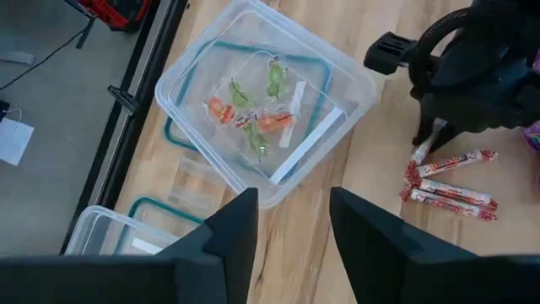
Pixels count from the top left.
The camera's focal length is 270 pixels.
| TCP to the candy stick located at [478, 198] along tool axis | 14.9 centimeters |
| the candy stick located at [478, 198] offset from gripper (L/R) | right by 20.2 centimeters |
